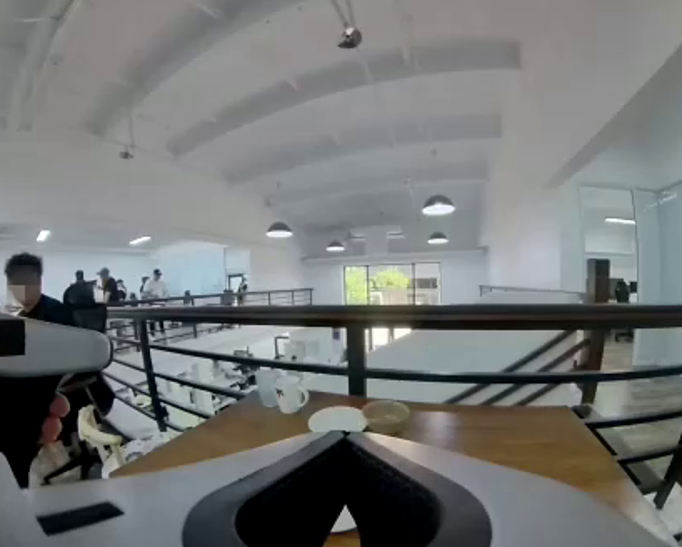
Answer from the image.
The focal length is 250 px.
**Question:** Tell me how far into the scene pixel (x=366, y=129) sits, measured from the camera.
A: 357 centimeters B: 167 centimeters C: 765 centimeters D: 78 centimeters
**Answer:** A

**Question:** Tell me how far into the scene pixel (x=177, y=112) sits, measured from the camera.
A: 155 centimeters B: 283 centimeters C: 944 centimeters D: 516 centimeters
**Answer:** B

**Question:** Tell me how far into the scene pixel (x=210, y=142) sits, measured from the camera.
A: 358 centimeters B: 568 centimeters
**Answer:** A

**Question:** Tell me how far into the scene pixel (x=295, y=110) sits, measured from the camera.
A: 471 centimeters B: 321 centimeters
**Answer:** B

